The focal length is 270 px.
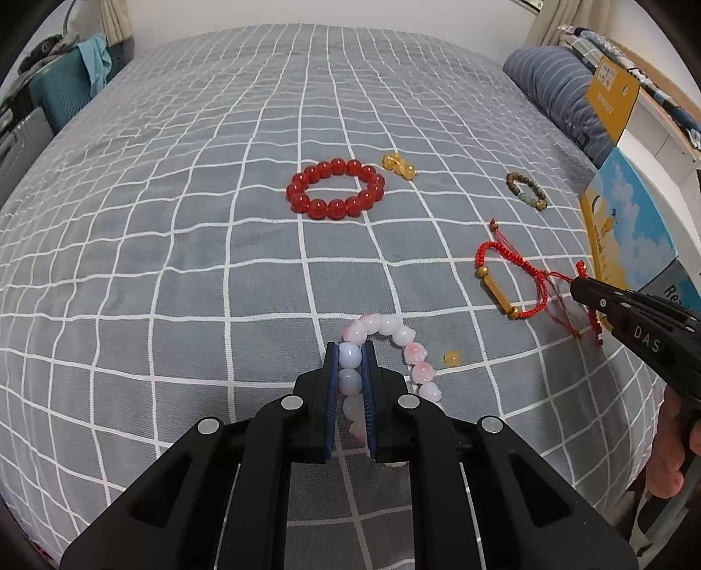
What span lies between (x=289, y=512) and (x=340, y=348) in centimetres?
8.6

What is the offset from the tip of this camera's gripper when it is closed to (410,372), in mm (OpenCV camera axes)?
(33, 9, 4)

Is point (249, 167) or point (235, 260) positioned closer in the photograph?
point (235, 260)

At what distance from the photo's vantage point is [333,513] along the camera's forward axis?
9.4cm

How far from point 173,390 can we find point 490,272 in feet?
0.70

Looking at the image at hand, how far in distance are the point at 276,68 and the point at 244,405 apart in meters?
0.61

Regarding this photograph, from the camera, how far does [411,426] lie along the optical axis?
0.227ft

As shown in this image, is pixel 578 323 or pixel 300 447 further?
pixel 578 323

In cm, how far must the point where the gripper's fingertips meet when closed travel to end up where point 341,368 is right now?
1.2

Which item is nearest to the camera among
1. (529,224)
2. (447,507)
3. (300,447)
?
(447,507)

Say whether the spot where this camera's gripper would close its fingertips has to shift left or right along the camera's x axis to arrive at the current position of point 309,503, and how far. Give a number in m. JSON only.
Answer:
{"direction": "left", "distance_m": 0.018}

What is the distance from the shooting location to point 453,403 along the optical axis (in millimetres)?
132

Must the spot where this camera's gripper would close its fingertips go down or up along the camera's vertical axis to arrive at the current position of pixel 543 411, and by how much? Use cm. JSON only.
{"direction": "down", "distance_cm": 4.7}

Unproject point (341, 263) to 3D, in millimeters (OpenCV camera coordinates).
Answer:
(-5, -15, 164)

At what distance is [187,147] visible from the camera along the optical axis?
223mm

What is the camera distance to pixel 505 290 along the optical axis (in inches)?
6.63

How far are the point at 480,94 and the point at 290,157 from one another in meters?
0.62

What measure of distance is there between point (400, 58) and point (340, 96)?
45.2 cm

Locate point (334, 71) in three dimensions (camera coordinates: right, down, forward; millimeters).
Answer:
(-28, -446, 422)

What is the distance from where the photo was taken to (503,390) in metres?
0.14

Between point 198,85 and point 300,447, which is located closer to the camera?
point 300,447

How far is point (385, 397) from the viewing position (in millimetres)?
81

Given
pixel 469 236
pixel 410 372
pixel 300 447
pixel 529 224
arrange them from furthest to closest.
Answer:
pixel 529 224 > pixel 469 236 > pixel 410 372 > pixel 300 447

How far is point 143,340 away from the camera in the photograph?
0.12 m

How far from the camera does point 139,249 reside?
0.497 feet

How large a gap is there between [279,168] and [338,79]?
1.132 ft

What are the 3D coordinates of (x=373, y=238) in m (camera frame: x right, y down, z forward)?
(0.017, -0.033, 0.179)
